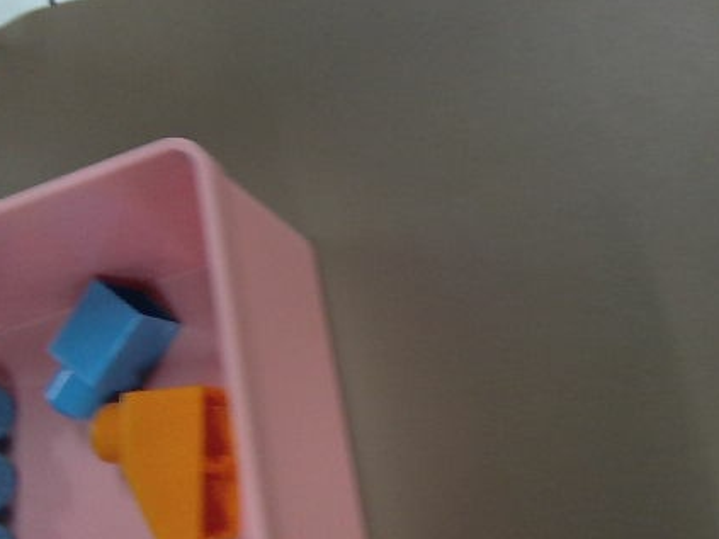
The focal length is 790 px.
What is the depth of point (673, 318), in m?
0.307
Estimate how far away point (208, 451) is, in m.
0.317
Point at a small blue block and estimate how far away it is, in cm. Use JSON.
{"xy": [119, 332], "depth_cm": 33.3}
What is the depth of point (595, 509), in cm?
30.3
